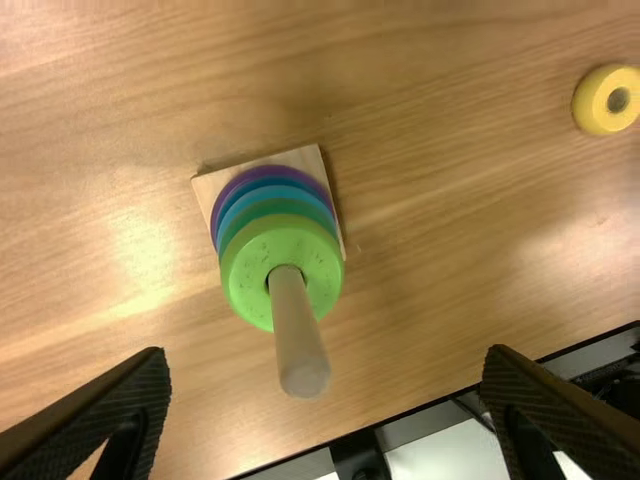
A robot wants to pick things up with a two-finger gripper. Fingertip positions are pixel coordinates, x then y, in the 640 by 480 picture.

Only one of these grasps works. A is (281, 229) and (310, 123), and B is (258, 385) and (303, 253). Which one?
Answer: B

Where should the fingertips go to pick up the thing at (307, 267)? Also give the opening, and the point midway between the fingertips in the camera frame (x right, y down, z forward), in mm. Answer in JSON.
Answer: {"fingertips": [[228, 342], [356, 302]], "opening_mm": 44, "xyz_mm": [-10, 28, 130]}

